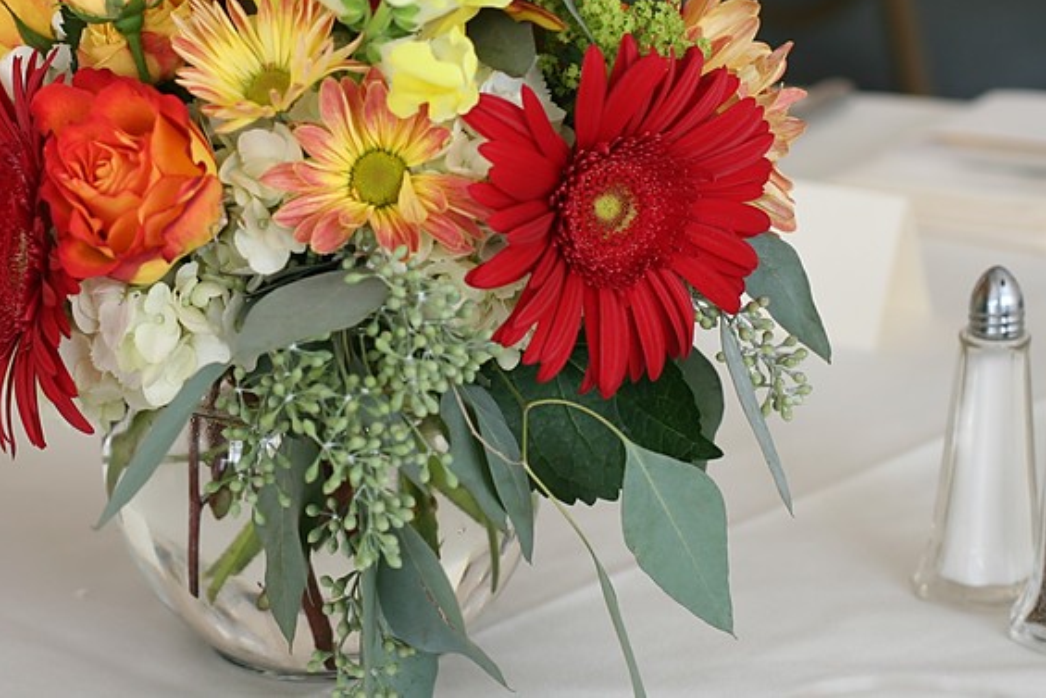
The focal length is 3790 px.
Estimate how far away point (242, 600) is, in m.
1.071
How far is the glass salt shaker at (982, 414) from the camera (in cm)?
113.4
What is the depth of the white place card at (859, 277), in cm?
134.3
